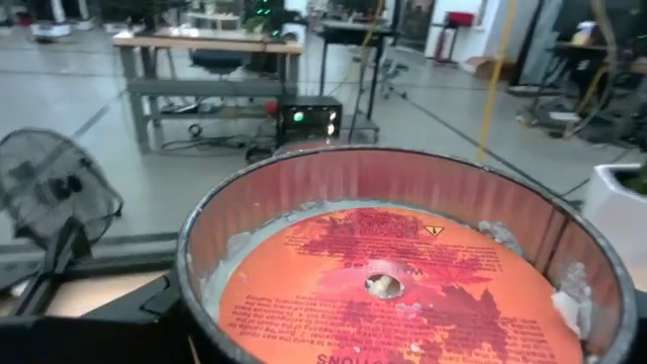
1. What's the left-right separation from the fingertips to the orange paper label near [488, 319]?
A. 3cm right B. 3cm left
A
